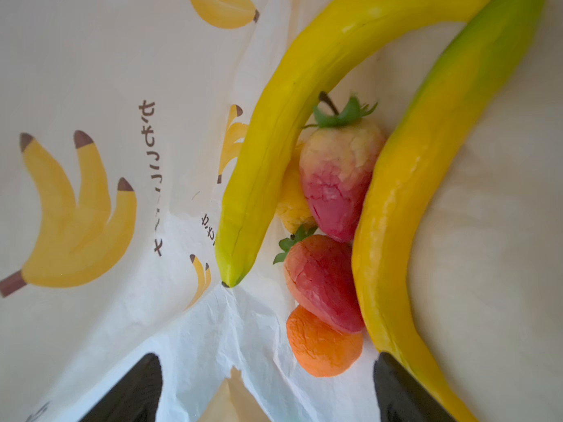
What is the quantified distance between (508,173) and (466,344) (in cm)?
8.7

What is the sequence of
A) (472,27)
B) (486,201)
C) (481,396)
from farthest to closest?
(481,396)
(486,201)
(472,27)

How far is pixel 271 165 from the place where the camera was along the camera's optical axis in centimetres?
17.1

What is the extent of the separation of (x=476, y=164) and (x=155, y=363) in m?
0.153

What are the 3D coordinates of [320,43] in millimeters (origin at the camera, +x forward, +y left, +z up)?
(146, -20, 83)

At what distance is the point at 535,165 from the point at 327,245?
0.366ft

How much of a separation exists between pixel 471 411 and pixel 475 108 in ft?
0.489

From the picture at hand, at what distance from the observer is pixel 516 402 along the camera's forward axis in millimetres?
132

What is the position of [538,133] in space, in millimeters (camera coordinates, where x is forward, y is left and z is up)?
(107, -96, 27)

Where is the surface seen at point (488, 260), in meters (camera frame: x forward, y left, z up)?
(0.132, -0.095, -0.022)

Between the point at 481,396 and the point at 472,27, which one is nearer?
the point at 472,27

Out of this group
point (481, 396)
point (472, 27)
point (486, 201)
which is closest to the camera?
point (472, 27)

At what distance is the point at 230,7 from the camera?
0.516 ft

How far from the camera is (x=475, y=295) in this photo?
14.0 cm

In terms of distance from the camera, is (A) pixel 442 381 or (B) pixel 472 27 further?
(A) pixel 442 381

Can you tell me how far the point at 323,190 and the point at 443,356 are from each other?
0.377ft

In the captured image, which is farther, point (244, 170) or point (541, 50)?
point (244, 170)

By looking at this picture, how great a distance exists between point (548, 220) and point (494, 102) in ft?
0.159

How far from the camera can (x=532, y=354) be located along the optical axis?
0.123 m

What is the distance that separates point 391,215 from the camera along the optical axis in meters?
0.140

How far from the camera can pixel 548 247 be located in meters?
0.111

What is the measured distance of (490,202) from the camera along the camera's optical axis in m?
0.126

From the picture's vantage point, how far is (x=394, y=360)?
0.084 m
